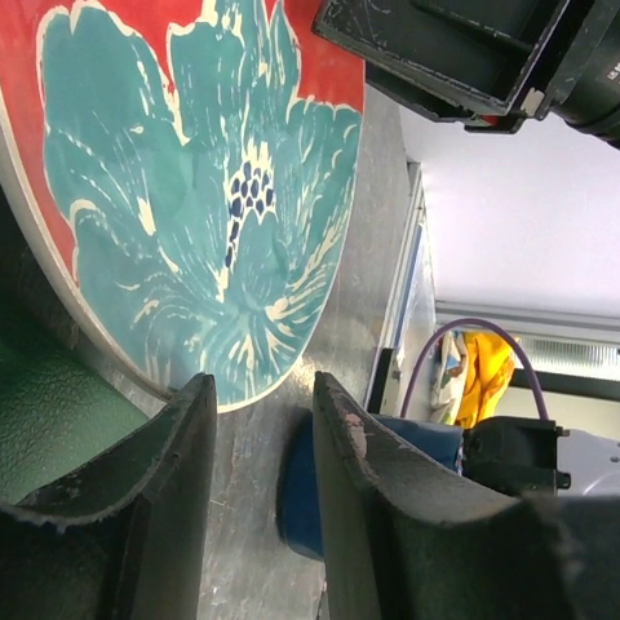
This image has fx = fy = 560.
* **left/right shift for the plate located at [203, 168]:** Left 2 cm.
* **end effector to the plate located at [203, 168] axial:** 7 cm.
